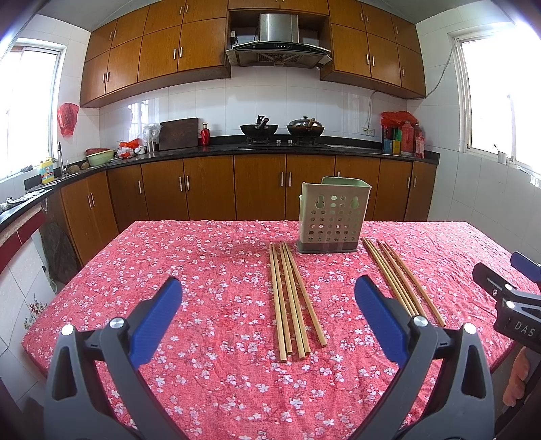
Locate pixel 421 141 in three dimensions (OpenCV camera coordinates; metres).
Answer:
(1.467, -0.764, 1.504)

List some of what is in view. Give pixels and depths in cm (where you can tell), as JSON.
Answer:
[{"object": "dark cutting board", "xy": [178, 134], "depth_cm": 175.5}, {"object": "dark worktop", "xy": [220, 149], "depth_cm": 147.2}, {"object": "steel range hood", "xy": [278, 41]}, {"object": "pale green perforated utensil holder", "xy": [333, 218], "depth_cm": 38.5}, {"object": "counter", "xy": [210, 264], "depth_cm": 37.1}, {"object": "red bottle", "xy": [205, 134], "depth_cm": 176.7}]

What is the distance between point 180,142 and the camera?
5.837ft

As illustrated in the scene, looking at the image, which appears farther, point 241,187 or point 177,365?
point 241,187

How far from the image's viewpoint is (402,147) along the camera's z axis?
169.5 cm

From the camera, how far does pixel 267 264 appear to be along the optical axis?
0.378 metres

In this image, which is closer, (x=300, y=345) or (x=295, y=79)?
(x=300, y=345)

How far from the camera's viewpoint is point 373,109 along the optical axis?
182.4 centimetres

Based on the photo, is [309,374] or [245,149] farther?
[245,149]

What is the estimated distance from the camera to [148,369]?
6.37 inches

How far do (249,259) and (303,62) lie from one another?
195.2cm

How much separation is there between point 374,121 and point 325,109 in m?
0.589

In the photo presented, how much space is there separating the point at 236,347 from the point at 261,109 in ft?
6.561

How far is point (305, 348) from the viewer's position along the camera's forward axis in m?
0.207

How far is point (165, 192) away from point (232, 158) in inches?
23.34

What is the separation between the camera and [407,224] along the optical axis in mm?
549

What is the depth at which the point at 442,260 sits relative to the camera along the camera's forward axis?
1.165 feet

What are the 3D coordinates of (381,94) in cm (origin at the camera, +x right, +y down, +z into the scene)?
(124.2, -141.0, 175.8)
